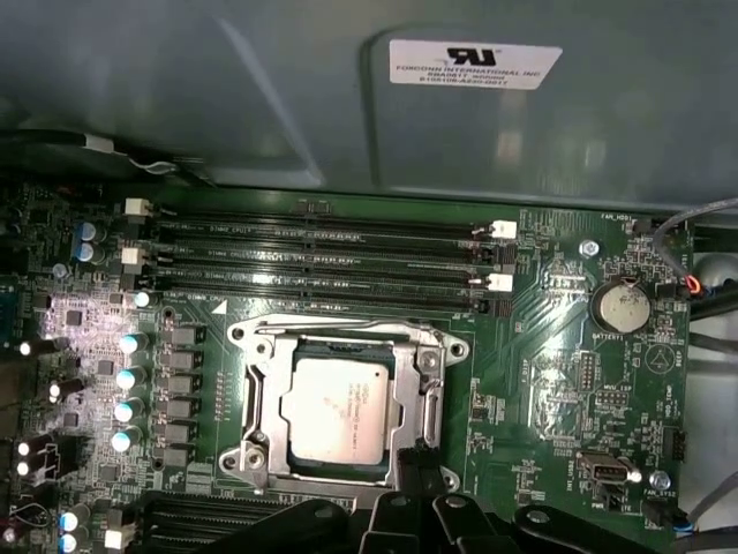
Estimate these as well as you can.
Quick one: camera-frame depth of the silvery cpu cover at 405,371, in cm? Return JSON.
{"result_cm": 18.6}
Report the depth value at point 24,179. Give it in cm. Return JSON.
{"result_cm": 20.3}
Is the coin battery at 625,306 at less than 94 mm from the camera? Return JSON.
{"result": false}
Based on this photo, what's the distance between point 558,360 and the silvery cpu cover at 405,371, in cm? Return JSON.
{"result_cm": 6.5}
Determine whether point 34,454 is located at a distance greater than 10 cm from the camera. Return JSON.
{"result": true}
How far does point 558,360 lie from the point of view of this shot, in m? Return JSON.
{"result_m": 0.191}
